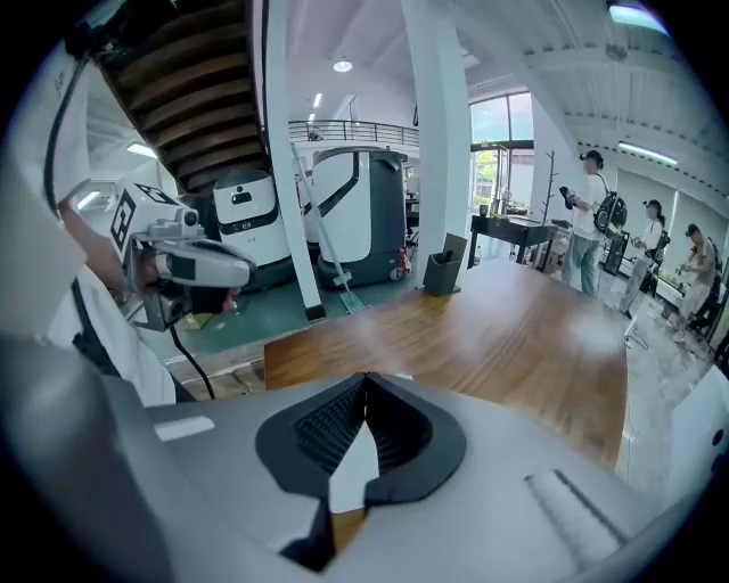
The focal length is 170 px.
Query: I need to know: is the spot at pixel (377, 205) nearer the camera than the spot at pixel (279, 190) is? True or false?
Result: False
Query: Tell me how far into the scene the spot at pixel (475, 147) sits, measured from the camera. Use centimeters. Number only.
Result: 405.8
Query: Give an estimate of the distance between the spot at pixel (279, 190) and the spot at pixel (253, 206). Use centimeters. Number only.
Result: 71.5
Query: Find the depth of the spot at pixel (316, 310). Use centimeters. Number only.
Result: 107.8
Query: How far does the spot at pixel (316, 310) sit from the spot at pixel (429, 289) in centimeters? Number only.
Result: 78.9
Query: Now find how far the spot at pixel (377, 205) is from the spot at pixel (475, 147). Use centimeters. Number only.
Result: 603.2
Query: What distance separates the spot at pixel (429, 289) from the camera in centimeters? Number only.
Result: 49.4
Query: Out of the spot at pixel (366, 167) and the spot at pixel (253, 206), which is closer in?
Result: spot at pixel (366, 167)
